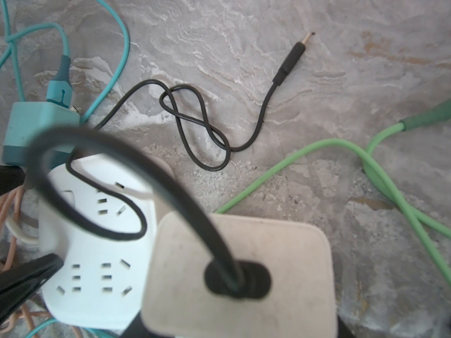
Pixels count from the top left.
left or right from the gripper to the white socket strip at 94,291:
Left.
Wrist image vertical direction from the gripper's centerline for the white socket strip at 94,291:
Down.
